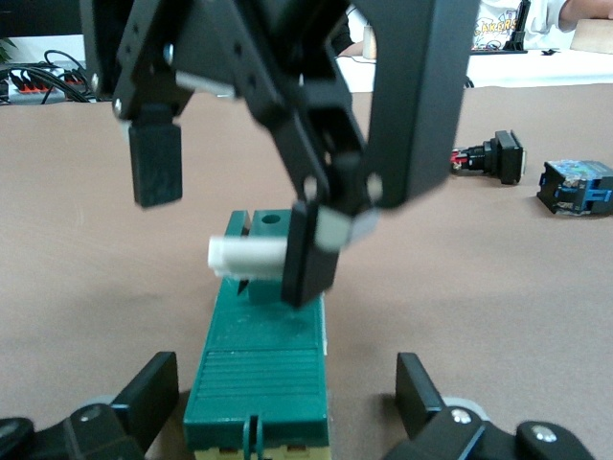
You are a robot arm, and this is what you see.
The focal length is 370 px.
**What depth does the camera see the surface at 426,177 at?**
About 9.8 centimeters.

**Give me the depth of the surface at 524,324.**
About 17.8 centimeters.

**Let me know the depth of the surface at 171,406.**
About 14.5 centimeters.

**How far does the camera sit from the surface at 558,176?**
About 26.8 centimeters.

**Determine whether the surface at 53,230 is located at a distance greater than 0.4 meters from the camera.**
No.

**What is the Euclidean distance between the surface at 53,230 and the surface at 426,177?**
About 27.4 centimeters.

